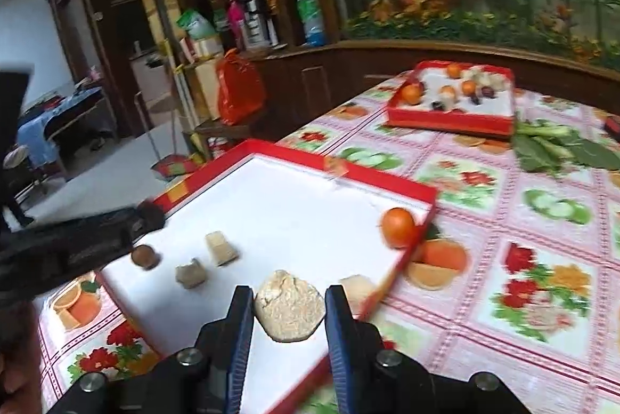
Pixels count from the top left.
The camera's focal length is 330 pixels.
Which of the orange at (x=398, y=226) or the pale cut chunk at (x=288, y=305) could the wrist camera touch with a shorter straight move? Format: JSON Answer: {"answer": "the pale cut chunk"}
If a vertical crop line were drawn between the pale cut chunk and the orange at (x=398, y=226), which side, right or left, should you keep to retain the pale cut chunk? Format: JSON Answer: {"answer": "left"}
In the camera's view, should the gripper head right or left to get from the orange at (x=398, y=226) to the pale cut chunk? Format: JSON Answer: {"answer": "left"}
Which would a lidar pulse from the camera bounce back from later: the pale cut chunk or the orange at (x=398, y=226)? Format: JSON Answer: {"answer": "the orange"}
Which side of the photo, top or bottom, should a crop start from so that the pale cut chunk disappears before the orange at (x=398, y=226)? Format: JSON Answer: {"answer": "bottom"}
